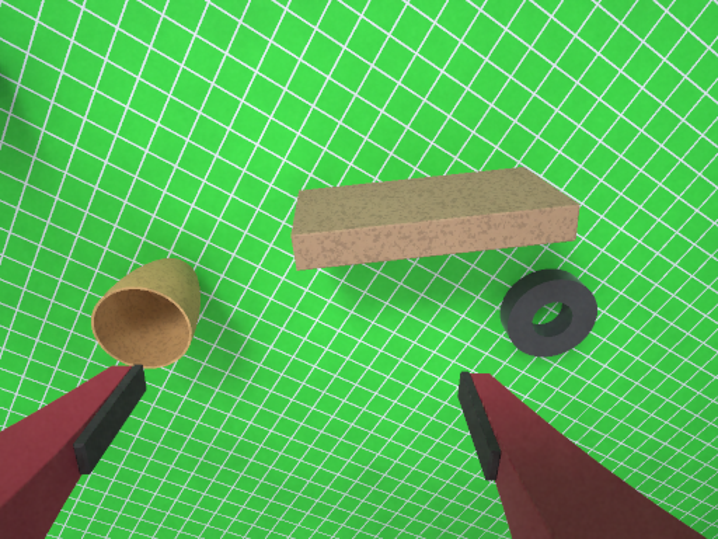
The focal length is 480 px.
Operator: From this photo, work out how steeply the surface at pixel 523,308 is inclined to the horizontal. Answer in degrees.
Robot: 1 deg
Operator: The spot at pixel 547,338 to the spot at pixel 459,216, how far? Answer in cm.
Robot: 18 centimeters
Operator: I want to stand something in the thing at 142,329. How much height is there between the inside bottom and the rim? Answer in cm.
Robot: 6 centimeters
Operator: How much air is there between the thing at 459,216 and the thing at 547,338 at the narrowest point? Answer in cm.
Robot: 7 centimeters
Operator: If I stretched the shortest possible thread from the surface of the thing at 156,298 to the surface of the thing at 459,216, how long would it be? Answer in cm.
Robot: 8 centimeters
